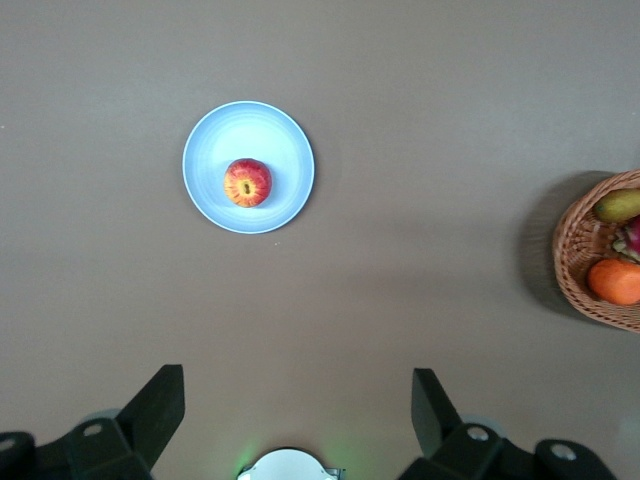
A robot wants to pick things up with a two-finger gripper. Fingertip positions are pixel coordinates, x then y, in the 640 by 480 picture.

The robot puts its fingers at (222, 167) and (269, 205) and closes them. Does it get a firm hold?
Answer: Yes

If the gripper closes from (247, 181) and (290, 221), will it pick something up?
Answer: No

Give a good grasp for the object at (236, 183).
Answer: [[239, 153], [259, 210]]

